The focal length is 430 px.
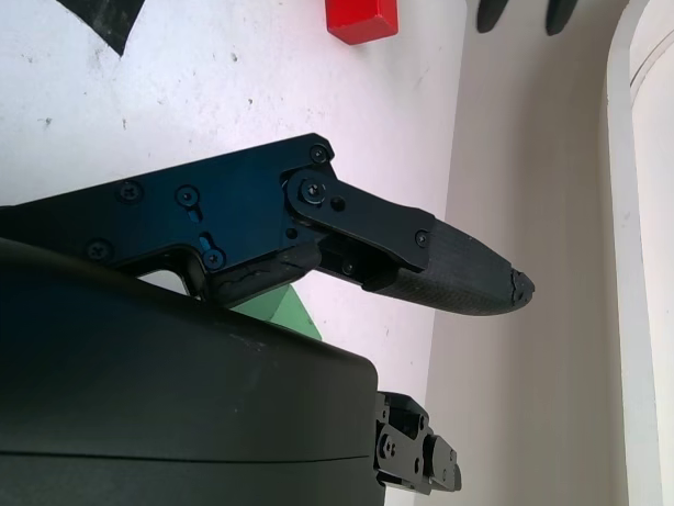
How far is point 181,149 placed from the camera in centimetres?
19.3

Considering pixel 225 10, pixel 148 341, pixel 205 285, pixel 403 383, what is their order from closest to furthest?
pixel 148 341 < pixel 205 285 < pixel 225 10 < pixel 403 383

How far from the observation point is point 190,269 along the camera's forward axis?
0.08 metres

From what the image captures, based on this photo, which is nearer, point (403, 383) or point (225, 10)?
point (225, 10)

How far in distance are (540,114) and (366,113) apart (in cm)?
42.6

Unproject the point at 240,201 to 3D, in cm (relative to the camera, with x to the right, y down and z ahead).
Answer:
(-1.8, -1.0, 8.2)

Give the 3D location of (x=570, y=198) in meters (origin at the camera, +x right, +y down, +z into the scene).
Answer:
(0.330, -0.078, 0.604)

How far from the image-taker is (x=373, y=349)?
402mm

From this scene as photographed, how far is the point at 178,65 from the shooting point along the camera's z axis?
192 millimetres

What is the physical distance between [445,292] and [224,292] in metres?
0.05

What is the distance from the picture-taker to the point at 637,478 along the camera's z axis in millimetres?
380

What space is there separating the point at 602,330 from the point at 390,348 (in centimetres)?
28.0

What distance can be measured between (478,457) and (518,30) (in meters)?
0.71

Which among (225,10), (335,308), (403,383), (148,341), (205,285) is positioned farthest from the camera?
(403,383)

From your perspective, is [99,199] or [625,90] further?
[625,90]

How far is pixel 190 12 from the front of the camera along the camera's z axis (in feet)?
0.65

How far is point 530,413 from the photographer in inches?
20.25

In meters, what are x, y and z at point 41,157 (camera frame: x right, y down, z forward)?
(-0.096, -0.031, 0.139)

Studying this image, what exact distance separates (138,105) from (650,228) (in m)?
0.64

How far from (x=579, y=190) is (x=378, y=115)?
360 millimetres

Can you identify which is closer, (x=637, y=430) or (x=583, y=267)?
(x=637, y=430)

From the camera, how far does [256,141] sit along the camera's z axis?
0.799 feet

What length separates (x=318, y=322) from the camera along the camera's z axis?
1.028 feet
